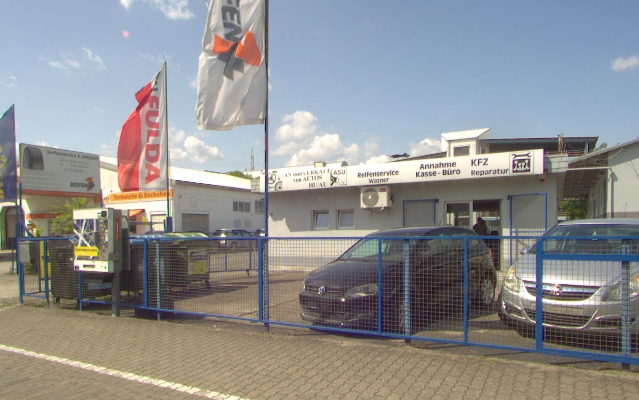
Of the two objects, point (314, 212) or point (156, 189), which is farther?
point (314, 212)

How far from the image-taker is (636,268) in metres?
4.38

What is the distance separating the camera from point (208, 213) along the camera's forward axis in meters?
32.5

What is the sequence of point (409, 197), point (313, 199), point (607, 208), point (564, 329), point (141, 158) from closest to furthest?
1. point (564, 329)
2. point (141, 158)
3. point (409, 197)
4. point (313, 199)
5. point (607, 208)

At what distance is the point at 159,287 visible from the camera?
7137mm

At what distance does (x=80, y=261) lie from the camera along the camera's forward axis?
7533mm

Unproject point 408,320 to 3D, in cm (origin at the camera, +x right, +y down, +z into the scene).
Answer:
(125, 164, 651)

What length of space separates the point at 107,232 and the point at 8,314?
8.31 feet

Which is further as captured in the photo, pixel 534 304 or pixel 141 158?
pixel 141 158

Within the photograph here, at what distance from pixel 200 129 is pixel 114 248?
275cm

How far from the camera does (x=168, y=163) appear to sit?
1296 cm

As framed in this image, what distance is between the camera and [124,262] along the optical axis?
7.58m

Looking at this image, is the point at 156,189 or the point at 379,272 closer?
the point at 379,272

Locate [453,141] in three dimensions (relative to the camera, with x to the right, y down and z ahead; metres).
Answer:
(21.36, -8.97, 77.25)

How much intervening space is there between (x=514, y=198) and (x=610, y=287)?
348 inches

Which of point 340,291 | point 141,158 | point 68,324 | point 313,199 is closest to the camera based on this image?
point 340,291

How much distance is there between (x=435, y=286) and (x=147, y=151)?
995cm

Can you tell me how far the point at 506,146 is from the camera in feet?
258

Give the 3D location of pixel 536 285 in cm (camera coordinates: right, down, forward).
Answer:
(218, 84, 478)

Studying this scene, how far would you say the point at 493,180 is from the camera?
13887mm

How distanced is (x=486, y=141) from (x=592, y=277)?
74742mm

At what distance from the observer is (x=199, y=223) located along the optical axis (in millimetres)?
31603

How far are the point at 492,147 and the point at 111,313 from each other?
78958 millimetres
